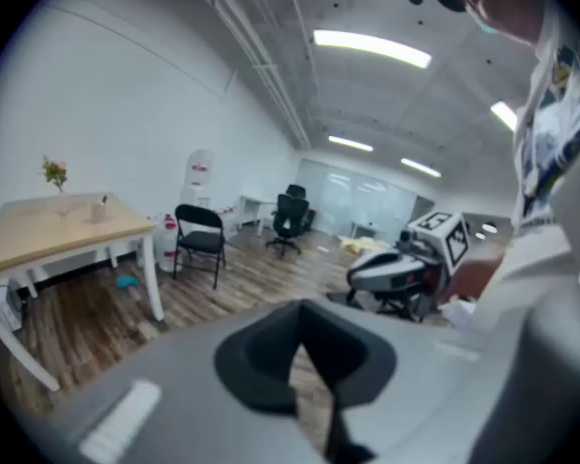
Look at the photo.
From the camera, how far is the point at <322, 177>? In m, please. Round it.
4.6

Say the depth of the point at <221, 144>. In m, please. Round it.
2.0

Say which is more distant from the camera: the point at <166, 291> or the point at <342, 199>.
point at <342, 199>

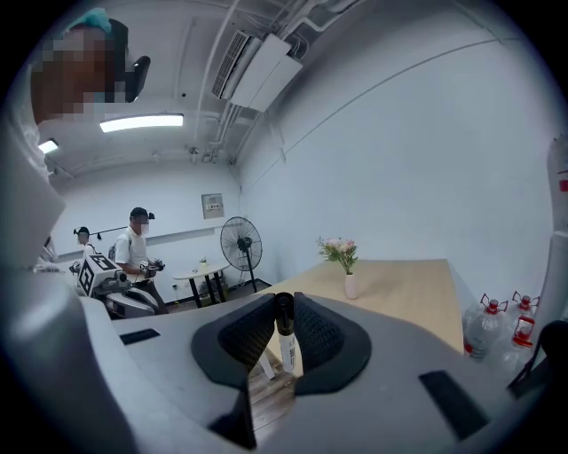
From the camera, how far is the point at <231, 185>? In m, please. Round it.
3.3

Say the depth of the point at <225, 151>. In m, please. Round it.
2.9

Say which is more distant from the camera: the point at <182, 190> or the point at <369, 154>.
point at <182, 190>

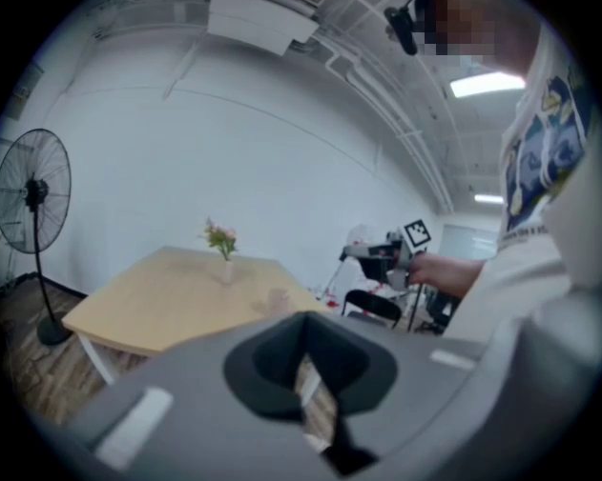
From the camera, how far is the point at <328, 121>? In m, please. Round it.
1.4

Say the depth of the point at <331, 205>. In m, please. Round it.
1.6

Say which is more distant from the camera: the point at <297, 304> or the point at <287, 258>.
point at <287, 258>

